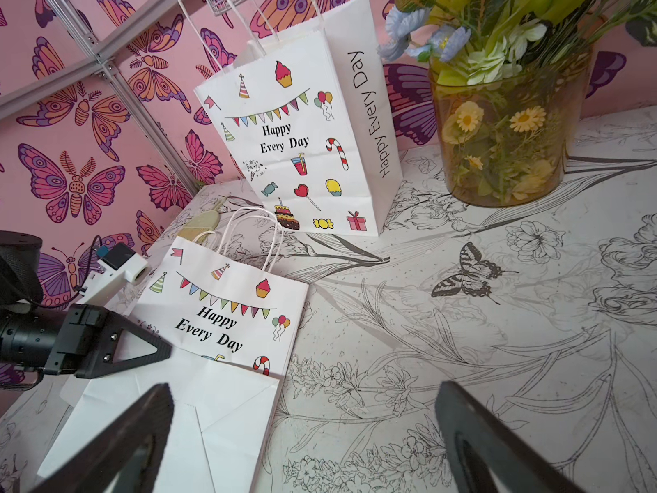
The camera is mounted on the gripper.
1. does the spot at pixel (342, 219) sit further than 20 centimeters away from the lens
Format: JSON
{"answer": true}
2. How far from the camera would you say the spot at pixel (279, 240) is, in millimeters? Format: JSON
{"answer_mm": 528}
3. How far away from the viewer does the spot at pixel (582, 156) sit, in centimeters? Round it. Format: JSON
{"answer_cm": 41}
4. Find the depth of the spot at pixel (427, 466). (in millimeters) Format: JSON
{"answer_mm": 243}
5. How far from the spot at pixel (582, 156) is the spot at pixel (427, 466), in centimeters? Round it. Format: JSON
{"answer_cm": 43}
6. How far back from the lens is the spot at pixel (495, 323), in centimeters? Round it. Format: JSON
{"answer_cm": 30}
